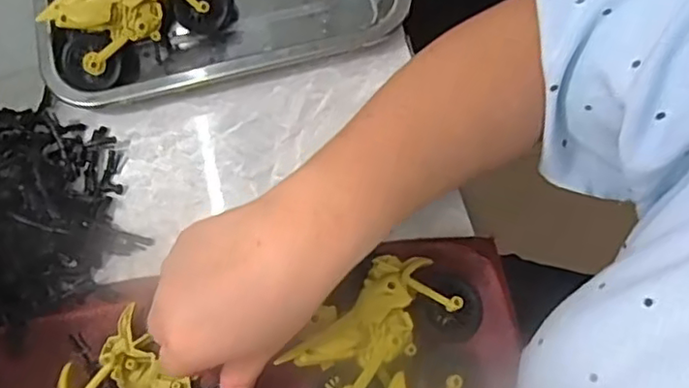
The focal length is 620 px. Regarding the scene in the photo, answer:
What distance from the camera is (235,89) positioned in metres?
0.440

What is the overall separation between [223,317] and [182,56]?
9.38 inches

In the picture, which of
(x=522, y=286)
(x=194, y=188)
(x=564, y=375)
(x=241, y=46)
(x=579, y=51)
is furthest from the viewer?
(x=241, y=46)

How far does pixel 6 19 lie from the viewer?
468 millimetres

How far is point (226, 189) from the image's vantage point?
1.352 ft

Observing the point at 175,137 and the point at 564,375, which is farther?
the point at 175,137

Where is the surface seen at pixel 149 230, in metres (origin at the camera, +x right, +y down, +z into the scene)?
(-0.127, 0.024, 0.398)

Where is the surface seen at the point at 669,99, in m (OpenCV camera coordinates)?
(0.148, -0.043, 0.297)

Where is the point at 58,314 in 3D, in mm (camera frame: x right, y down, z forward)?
(-176, 74, 368)

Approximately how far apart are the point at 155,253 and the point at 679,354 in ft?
0.962

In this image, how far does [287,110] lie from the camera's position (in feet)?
1.425

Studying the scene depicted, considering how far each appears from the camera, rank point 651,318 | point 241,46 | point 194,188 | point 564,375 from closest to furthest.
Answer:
point 651,318
point 564,375
point 194,188
point 241,46

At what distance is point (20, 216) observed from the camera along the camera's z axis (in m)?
0.366

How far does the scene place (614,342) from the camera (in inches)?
10.82

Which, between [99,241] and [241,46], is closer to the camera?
[99,241]

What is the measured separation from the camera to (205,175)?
41.6 centimetres

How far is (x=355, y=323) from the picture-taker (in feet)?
1.099

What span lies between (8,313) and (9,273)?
0.026 metres

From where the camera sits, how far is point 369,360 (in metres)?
0.329

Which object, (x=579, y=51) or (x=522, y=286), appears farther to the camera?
(x=522, y=286)

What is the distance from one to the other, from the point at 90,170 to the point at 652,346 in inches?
13.60

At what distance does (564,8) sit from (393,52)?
0.134 m

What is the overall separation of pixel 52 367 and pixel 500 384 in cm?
26.3
